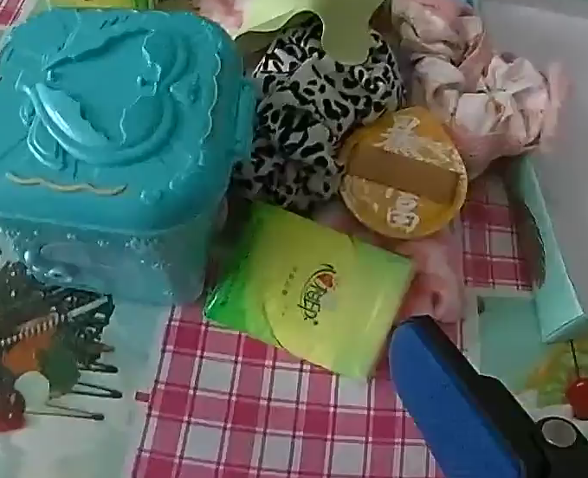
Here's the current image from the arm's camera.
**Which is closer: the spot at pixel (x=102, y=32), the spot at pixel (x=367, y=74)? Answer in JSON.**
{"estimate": "spot at pixel (x=102, y=32)"}

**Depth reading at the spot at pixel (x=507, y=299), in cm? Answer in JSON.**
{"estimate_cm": 22}

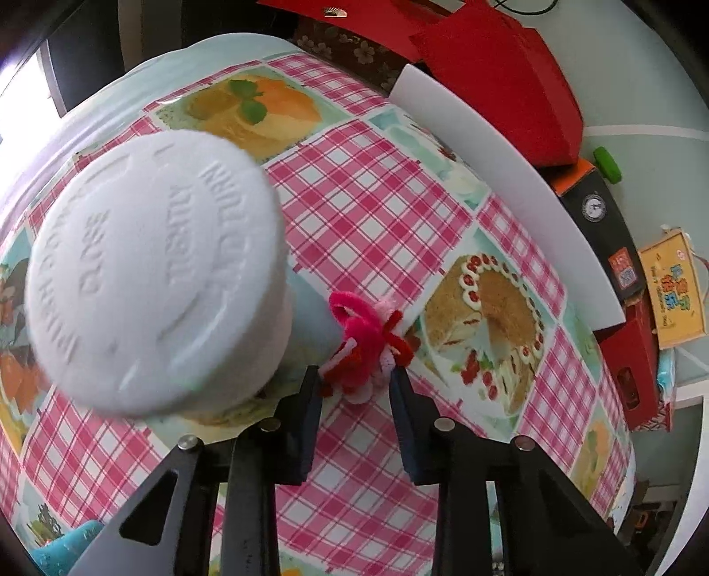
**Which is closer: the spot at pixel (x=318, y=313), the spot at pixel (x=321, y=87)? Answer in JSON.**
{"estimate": "spot at pixel (x=318, y=313)"}

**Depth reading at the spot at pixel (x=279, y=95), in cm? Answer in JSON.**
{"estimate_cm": 16}

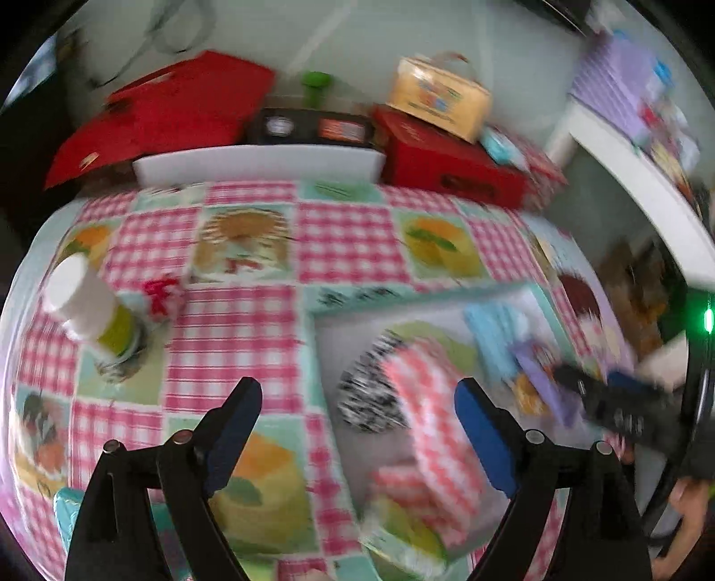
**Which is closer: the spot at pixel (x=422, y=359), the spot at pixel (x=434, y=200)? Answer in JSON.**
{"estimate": "spot at pixel (x=422, y=359)"}

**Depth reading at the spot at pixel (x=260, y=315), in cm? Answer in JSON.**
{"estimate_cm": 24}

